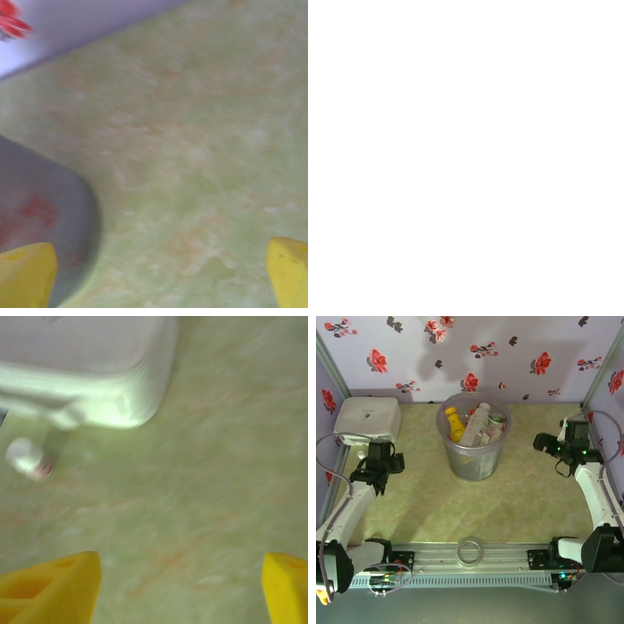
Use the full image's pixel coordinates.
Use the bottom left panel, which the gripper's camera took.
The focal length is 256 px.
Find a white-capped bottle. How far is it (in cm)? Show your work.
Position in the image: (28, 458)
Opposite edges: (9, 444), (48, 474)
Size in pixels = √((48 - 9)² + (474 - 444)²) = 49 px
Real size ≈ 5.4 cm
Distance from the camera = focal length × real size / size in pixels = 256 × 5.4 / 49 = 28.2 cm
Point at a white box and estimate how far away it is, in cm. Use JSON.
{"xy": [87, 365], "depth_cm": 25.6}
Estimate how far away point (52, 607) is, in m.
0.063
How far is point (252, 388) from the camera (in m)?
0.357
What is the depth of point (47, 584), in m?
0.073
